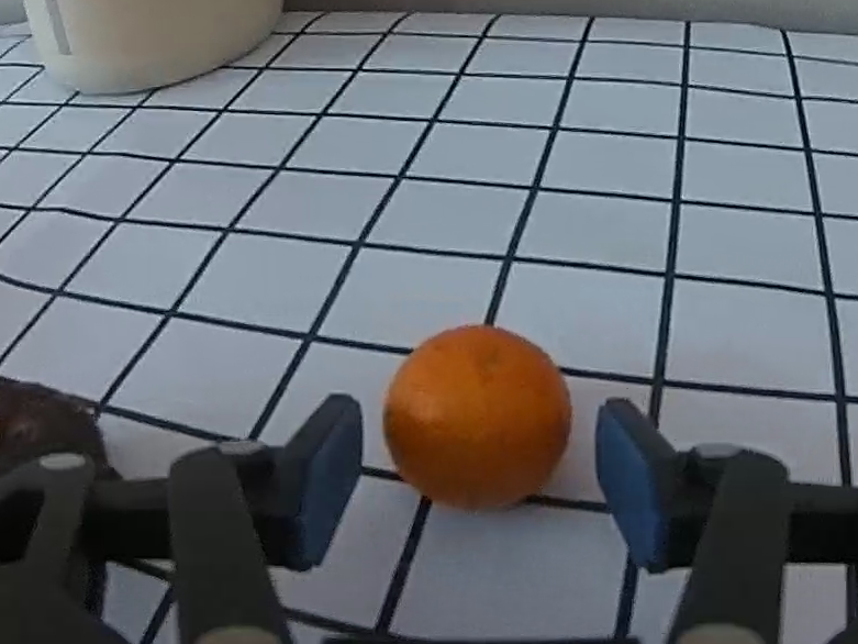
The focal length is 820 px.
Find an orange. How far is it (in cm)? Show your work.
Pixel: (479, 417)
Edge pixels: (382, 418), (574, 418)
Size in the image = 574 - 382 = 192 px
Physical size ≈ 3.5 cm
Depth = focal length × physical size / size in the image = 820 × 3.5 / 192 = 14.9 cm
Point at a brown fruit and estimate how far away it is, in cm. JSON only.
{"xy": [26, 433], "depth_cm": 16.0}
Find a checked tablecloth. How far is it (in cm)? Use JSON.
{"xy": [834, 244], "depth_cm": 23.7}
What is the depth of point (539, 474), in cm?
15.1
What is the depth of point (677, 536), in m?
0.092
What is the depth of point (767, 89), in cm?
32.0
